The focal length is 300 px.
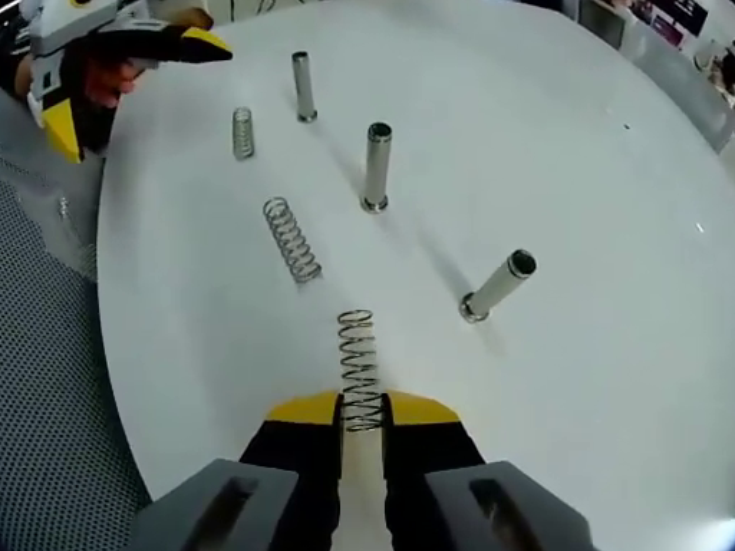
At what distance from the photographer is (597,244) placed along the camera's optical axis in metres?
0.18

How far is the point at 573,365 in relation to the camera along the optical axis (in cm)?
14.6

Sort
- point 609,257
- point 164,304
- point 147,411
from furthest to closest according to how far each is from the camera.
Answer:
point 609,257 > point 164,304 > point 147,411

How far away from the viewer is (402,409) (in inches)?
3.80

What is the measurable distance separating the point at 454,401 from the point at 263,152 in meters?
0.20

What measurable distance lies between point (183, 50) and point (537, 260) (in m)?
0.30

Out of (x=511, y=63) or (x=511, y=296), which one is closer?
(x=511, y=296)

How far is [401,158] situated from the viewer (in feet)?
0.67

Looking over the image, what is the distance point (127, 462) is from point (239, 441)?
0.09 m

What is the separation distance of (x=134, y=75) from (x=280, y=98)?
0.14m

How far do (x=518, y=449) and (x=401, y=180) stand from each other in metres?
0.18

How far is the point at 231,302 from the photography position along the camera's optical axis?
0.510 ft

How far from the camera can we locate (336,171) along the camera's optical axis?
0.20 metres

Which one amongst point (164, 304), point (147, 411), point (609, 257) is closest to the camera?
point (147, 411)

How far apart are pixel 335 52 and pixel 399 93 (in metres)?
0.12

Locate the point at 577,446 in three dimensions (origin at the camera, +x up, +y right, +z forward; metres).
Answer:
(-0.101, 0.124, 0.125)

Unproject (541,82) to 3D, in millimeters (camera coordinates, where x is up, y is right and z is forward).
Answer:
(243, 229, 285)

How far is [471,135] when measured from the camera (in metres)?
0.22

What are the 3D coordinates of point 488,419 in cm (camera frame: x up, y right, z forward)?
(-7.4, 6.2, 13.4)

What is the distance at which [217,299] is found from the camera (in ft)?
0.51

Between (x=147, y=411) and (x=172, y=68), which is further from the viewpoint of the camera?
(x=172, y=68)

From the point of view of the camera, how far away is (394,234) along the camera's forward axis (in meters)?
0.18

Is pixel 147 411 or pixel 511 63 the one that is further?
pixel 511 63
